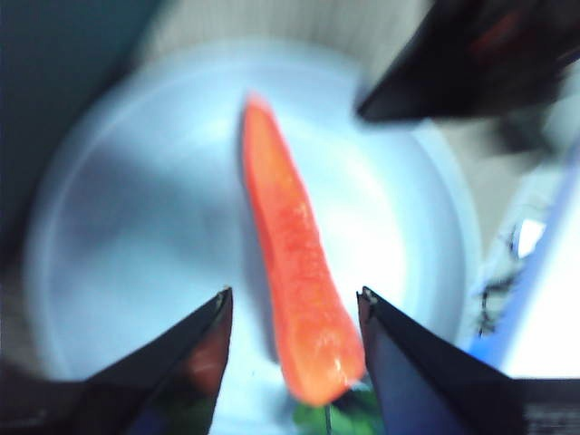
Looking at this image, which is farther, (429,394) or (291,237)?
(291,237)

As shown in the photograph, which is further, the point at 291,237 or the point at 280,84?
the point at 280,84

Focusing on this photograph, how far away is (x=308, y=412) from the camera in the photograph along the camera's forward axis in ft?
0.710

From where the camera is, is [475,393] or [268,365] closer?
[475,393]

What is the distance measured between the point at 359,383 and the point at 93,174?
0.174 metres

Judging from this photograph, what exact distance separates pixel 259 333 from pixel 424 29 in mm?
167

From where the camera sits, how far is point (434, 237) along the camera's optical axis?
9.52 inches

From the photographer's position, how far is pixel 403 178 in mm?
242

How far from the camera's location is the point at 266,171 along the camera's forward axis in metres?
0.214

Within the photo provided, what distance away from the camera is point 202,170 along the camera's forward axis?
22.2 centimetres

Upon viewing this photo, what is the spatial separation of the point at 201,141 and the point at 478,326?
19.3 centimetres

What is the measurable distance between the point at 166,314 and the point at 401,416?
144 mm

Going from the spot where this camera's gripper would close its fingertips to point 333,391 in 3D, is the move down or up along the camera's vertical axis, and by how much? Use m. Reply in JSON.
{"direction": "down", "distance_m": 0.058}

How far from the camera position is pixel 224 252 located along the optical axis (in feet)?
0.724

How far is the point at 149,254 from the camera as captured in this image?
21.1cm

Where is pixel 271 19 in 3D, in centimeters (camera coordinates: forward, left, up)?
(24.4, 1.5, 11.7)

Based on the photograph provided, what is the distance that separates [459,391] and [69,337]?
18.2 centimetres

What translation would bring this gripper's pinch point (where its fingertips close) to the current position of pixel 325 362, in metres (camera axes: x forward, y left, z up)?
(0.069, -0.014, -0.044)

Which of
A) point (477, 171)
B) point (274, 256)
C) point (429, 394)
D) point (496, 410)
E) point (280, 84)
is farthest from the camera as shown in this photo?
point (477, 171)

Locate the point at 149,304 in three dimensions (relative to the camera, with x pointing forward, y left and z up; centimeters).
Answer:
(20.6, 7.4, -4.3)

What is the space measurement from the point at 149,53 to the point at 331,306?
169 millimetres

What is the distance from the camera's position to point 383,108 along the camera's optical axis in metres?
0.187

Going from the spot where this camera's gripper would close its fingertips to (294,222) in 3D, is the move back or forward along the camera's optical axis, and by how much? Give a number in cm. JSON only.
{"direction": "forward", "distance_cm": 7.9}

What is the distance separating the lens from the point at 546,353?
0.258 metres

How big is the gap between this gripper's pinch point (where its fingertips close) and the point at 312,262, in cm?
7.8

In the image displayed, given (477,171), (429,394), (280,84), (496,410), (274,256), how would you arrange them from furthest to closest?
(477,171) > (280,84) > (274,256) > (429,394) > (496,410)

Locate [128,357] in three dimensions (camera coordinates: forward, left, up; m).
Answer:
(0.089, 0.036, -0.030)
